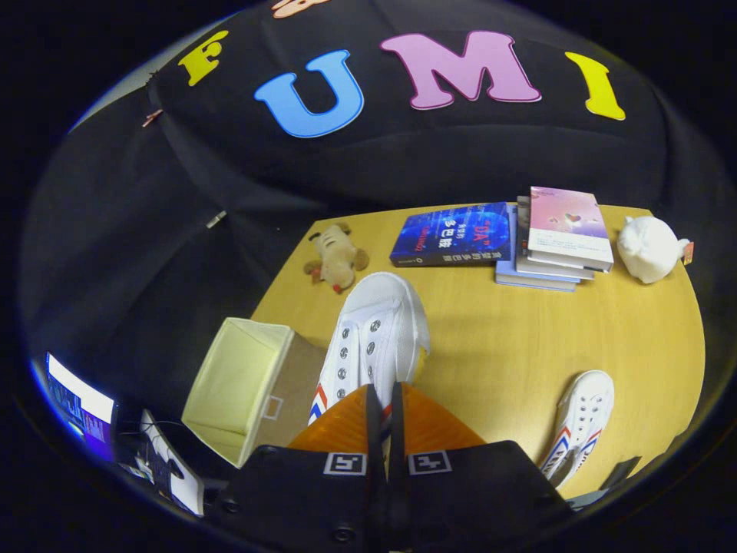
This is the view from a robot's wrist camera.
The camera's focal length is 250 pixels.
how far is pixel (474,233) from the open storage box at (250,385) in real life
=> Roughly 0.593 meters in a straight line.
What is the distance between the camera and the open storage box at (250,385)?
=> It's 0.446 meters away.
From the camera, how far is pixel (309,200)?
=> It's about 0.912 meters away.
